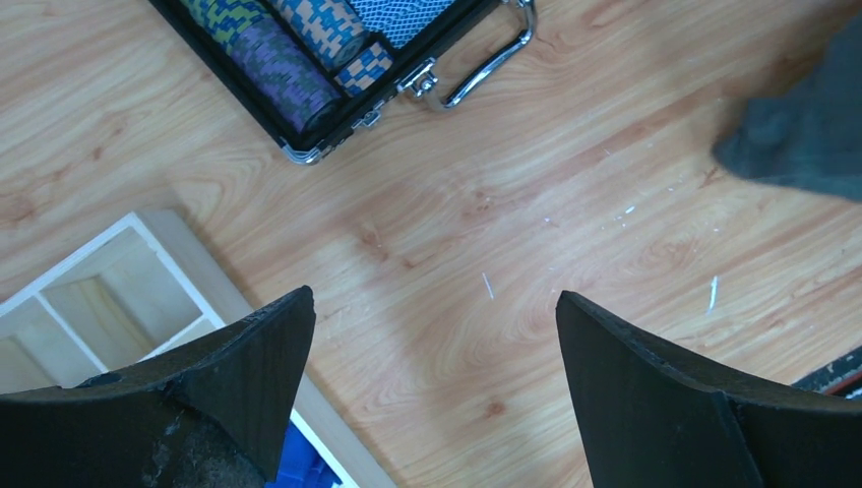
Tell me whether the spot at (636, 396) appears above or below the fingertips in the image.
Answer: The spot at (636, 396) appears below the fingertips in the image.
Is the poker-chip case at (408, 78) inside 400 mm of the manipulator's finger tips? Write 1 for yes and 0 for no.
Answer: 1
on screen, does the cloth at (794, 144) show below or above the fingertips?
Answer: The cloth at (794, 144) appears above the fingertips in the photo.
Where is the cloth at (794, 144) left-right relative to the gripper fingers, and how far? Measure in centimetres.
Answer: Probably 26 cm right.
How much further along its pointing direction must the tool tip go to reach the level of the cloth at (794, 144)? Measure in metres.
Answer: Around 0.18 m forward.
